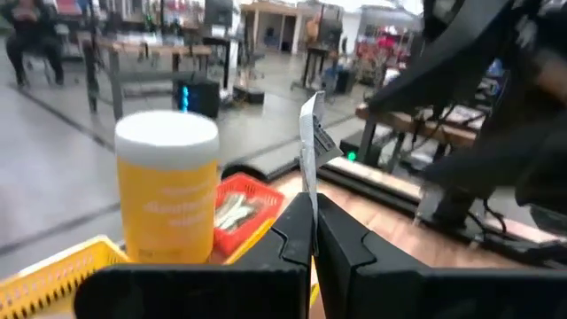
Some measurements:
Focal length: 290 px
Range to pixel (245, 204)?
0.51 m.

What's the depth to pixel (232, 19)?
4.25 m.

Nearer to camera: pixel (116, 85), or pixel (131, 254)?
Pixel (131, 254).

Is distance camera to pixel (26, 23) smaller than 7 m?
Yes.

